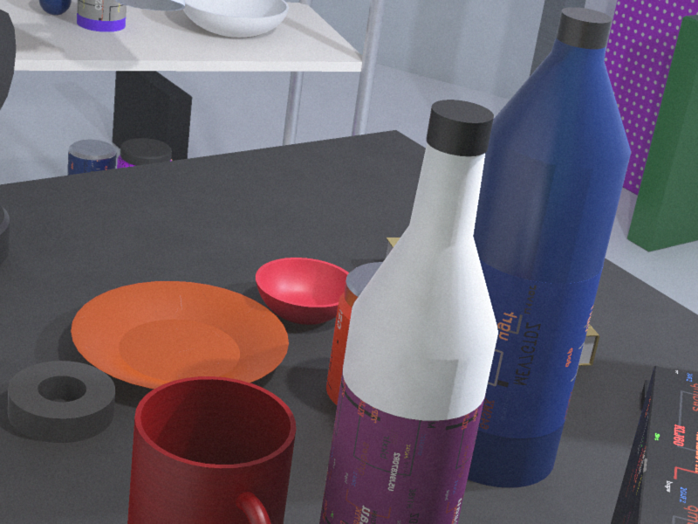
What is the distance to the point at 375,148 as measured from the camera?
1381 mm

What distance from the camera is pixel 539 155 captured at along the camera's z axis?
76.9 cm

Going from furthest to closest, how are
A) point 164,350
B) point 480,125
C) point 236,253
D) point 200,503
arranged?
1. point 236,253
2. point 164,350
3. point 200,503
4. point 480,125

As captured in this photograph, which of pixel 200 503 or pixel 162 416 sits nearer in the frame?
pixel 200 503

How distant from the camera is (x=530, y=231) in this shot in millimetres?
788

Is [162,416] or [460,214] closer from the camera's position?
[460,214]

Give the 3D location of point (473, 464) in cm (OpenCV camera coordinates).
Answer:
(8.2, 13.4, 86.7)

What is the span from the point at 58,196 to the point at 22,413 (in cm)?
37.0

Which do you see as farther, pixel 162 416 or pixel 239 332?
pixel 239 332

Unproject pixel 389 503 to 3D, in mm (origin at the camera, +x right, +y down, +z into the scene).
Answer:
(21, 125, 680)

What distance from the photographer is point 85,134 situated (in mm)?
2991

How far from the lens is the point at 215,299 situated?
101.7cm

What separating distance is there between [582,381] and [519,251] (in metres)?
0.246

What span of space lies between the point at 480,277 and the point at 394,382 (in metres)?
0.067

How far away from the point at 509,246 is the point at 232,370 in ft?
0.821

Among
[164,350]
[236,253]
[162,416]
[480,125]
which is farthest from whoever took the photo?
[236,253]

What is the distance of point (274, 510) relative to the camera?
697 mm

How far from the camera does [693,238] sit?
9.492 ft

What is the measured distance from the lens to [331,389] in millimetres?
925

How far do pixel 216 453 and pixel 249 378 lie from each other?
16.2cm

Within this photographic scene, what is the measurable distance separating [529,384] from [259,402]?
19.4cm

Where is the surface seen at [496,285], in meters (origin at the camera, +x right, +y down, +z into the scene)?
(0.092, 0.014, 0.812)

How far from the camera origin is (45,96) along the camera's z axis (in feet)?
10.400
